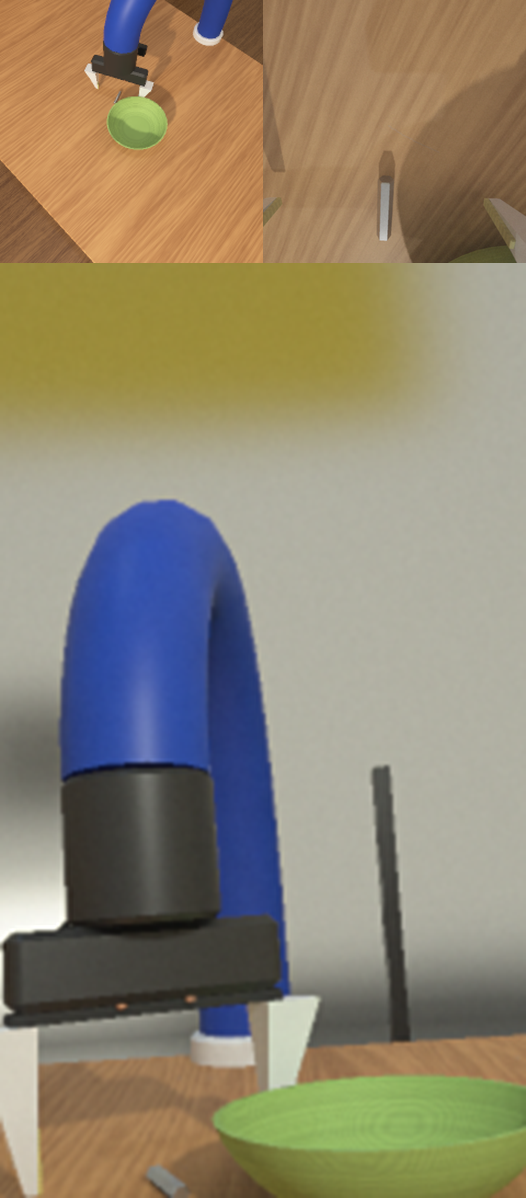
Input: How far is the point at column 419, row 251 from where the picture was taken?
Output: Estimated at 13.1 cm.
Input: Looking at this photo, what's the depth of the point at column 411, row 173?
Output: Depth: 11.0 cm.
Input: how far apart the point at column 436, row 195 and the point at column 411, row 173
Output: The distance is about 2.1 cm.
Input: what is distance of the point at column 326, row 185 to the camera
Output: The depth is 11.4 cm.
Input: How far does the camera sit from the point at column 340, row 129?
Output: Close to 10.1 cm.
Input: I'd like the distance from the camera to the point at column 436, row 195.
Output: 11.4 cm.
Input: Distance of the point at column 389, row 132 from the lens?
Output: That's 10.1 cm.
